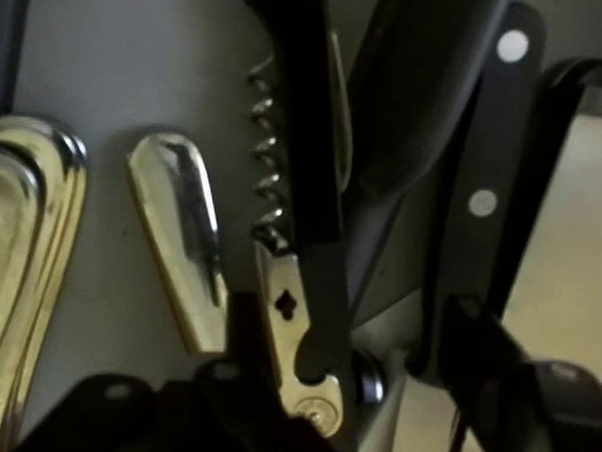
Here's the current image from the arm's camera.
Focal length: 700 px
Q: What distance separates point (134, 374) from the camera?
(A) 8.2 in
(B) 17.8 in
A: (A) 8.2 in
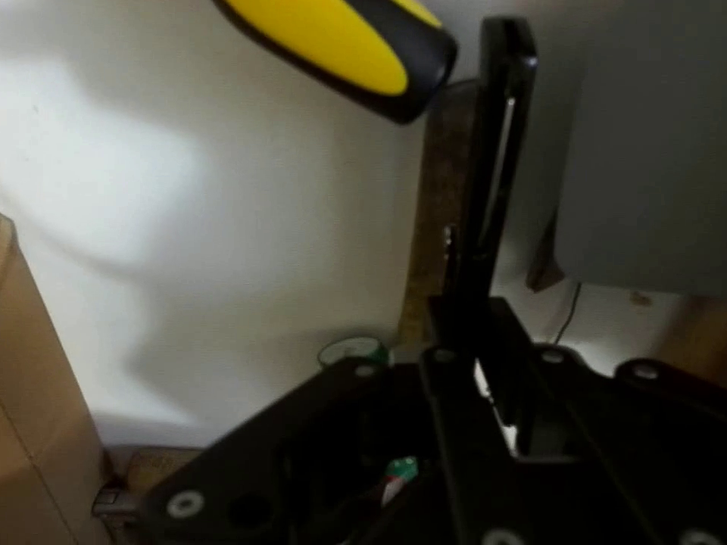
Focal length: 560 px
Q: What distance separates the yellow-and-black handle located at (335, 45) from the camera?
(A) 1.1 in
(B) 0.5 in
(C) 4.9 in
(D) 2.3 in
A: (C) 4.9 in
